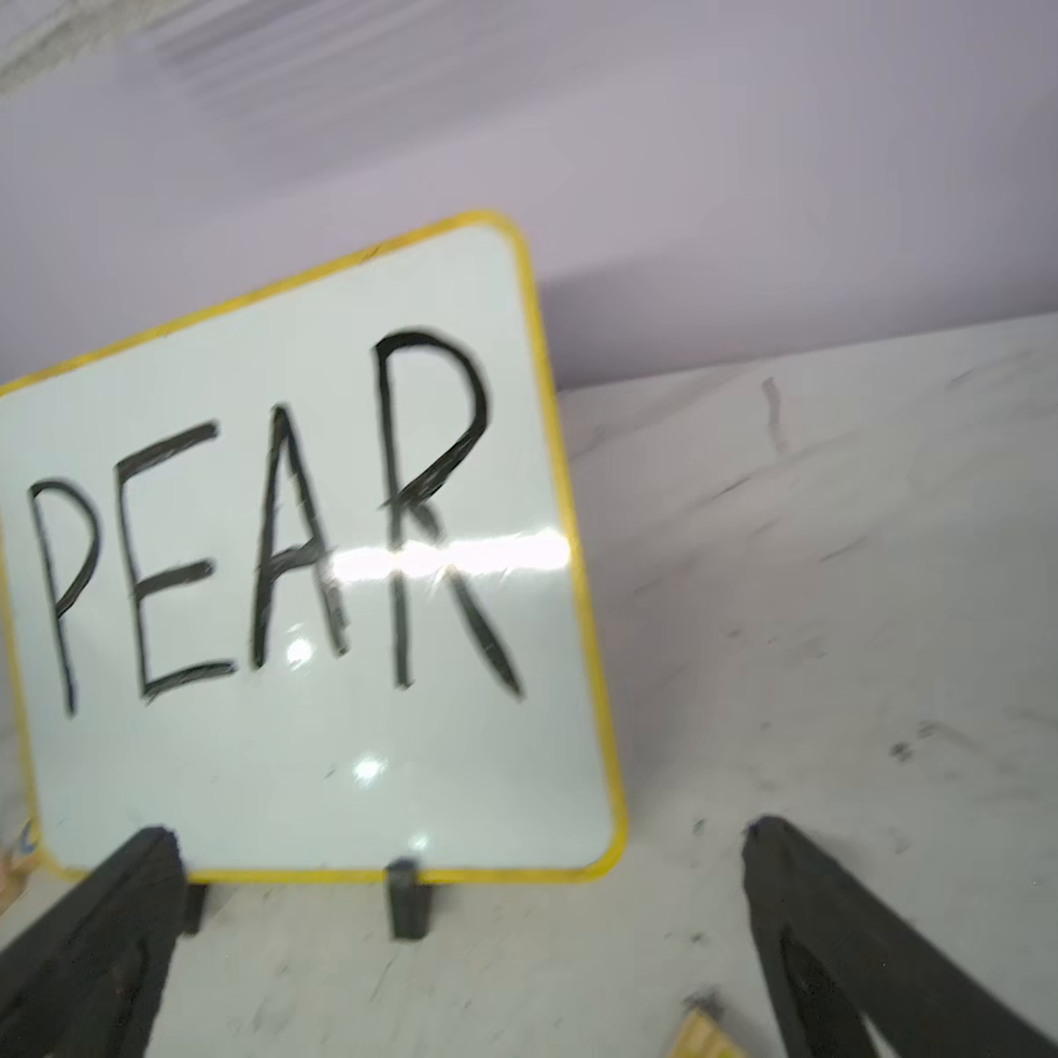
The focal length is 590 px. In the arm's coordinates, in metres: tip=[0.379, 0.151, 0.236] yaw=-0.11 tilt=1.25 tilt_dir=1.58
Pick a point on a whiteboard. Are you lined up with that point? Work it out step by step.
Whiteboard: at (309, 681)
Going straight down, the gripper lands at: (643, 1021)
Gap right in the picture ≈ -0.128 m
Gap up in the picture ≈ 0.122 m
Picture right, in the arm's axes = (cos(yaw), sin(yaw)) = (cos(-0.11), sin(-0.11)) = (0.994, -0.110)
Picture up, in the arm's axes = (-sin(yaw), cos(yaw)) = (0.110, 0.994)
Move = gap right · picture right + gap up · picture up = -0.128 · (0.994, -0.110) + 0.122 · (0.110, 0.994) = (-0.114, 0.135) m
New position = tip + move = (0.379, 0.151) + (-0.114, 0.135) = (0.265, 0.286) m
Length of the move = √((-0.114)² + 0.135²) = 0.177 m
Lined up (within 0.02 m)? 0.177 ≥ 0.02, so no
